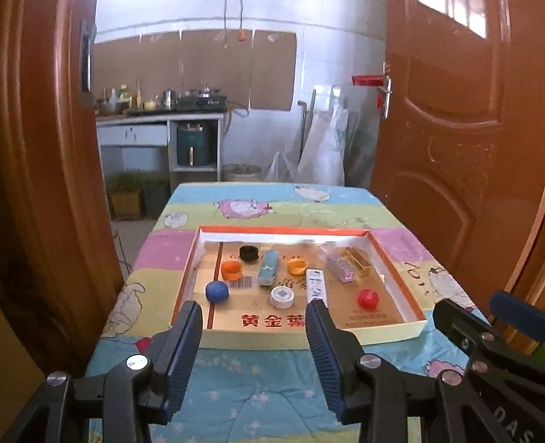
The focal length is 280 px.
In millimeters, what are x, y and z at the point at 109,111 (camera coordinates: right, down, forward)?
(-1085, -762, 1571)

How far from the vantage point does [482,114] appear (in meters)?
0.562

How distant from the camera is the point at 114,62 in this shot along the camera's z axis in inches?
69.80

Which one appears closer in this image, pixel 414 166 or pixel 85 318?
pixel 85 318

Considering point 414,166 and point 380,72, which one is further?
point 380,72

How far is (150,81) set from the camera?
6.208 ft

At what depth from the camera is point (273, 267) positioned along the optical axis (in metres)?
0.396

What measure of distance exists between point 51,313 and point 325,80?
232.1 cm

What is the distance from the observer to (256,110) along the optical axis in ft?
6.895

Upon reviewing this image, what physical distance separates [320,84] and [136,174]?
1.603 m

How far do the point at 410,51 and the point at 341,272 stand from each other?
93.7cm

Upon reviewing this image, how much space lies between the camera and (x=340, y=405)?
0.215 ft

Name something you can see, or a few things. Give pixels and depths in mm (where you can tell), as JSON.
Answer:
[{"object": "kitchen counter", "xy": [162, 115], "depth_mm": 1555}, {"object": "white box", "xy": [316, 285], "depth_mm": 370}, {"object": "blue cap", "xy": [216, 291], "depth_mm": 342}, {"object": "red cap", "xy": [368, 299], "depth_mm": 352}, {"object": "clear box", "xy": [339, 269]}, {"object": "pastel cartoon quilt", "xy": [259, 410], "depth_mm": 220}]

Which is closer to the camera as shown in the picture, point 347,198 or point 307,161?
point 347,198

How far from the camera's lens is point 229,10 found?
5.673 ft

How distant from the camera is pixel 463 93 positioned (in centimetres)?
61.7

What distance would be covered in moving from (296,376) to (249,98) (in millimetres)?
2128

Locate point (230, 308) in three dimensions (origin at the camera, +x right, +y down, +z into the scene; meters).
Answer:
(-0.052, 0.108, 0.337)
